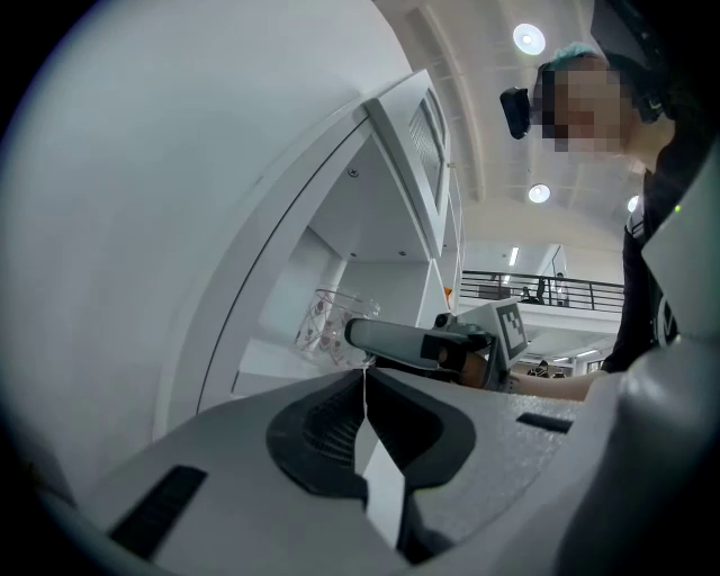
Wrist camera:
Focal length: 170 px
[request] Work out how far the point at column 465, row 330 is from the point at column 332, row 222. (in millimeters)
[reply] 286 millimeters
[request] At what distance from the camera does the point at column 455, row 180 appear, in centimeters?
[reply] Approximately 70.0 centimeters.
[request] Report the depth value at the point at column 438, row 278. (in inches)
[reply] I'd estimate 16.1 inches.
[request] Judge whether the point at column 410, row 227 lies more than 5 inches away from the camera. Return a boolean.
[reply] True
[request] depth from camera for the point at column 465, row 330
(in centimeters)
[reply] Somewhere near 15.0 centimeters.
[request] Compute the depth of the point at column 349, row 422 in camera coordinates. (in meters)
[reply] Depth: 0.083 meters.
